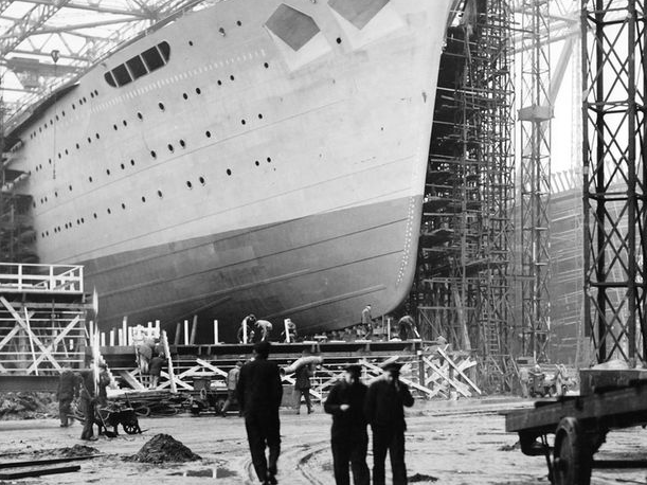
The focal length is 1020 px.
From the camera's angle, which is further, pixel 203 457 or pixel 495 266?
pixel 495 266

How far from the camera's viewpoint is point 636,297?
681 inches

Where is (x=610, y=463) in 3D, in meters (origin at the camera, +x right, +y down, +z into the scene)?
(2.12, 1.63, 7.49)

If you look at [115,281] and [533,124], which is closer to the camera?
[115,281]

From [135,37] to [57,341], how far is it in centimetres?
1019

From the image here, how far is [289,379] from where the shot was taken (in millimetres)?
25002

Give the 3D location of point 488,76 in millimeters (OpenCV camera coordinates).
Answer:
(5593, -5611, 34529)

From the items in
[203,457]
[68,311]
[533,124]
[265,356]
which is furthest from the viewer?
[533,124]

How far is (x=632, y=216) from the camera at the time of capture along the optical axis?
55.7 ft

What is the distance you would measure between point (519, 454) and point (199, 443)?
185 inches

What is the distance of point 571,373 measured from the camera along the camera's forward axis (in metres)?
36.4

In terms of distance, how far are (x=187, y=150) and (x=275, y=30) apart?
431 centimetres

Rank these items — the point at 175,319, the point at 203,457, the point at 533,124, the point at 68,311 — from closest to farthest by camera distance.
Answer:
1. the point at 203,457
2. the point at 68,311
3. the point at 175,319
4. the point at 533,124

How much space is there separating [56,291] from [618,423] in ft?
67.3

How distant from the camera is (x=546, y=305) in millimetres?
41929

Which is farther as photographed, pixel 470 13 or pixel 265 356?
pixel 470 13

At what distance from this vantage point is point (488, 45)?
3469 centimetres

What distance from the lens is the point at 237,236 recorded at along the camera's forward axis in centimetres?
2771

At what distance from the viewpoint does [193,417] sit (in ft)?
70.5

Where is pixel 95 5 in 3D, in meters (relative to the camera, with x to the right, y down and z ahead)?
(-7.19, -7.48, 32.72)

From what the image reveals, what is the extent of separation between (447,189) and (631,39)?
1797 cm

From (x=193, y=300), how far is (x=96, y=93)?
23.6 ft

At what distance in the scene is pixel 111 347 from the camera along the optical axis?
25.3 meters
